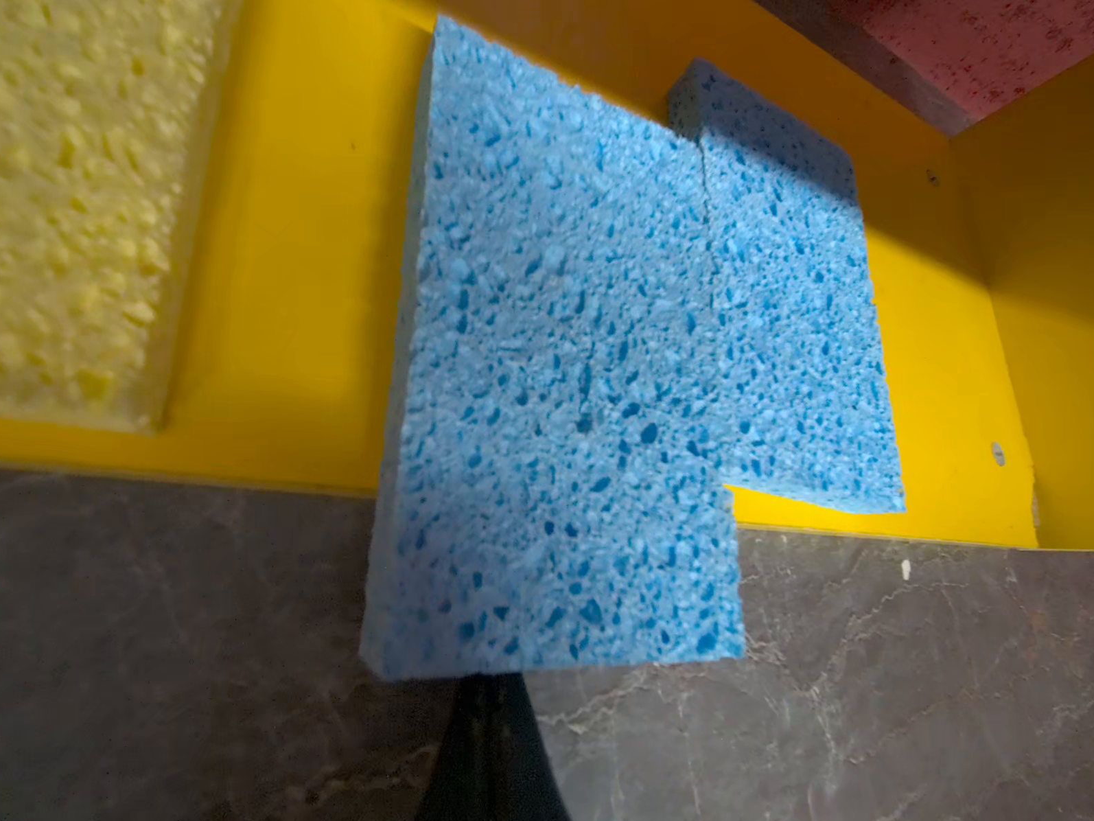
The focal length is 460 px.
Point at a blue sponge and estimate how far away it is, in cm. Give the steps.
Pixel: (805, 441)
Opposite edges: (758, 95), (816, 503)
Apparent span = √((816 − 758)² + (503 − 95)²) = 412 px
Physical span ≈ 12.0 cm
Distance from the camera = focal length × physical span / apparent span = 460 × 12.0 / 412 = 13.4 cm
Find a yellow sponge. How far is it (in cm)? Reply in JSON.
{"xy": [27, 118], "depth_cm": 6.4}
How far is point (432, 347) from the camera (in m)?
0.083
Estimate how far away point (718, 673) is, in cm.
12.8
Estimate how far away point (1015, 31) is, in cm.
28.5
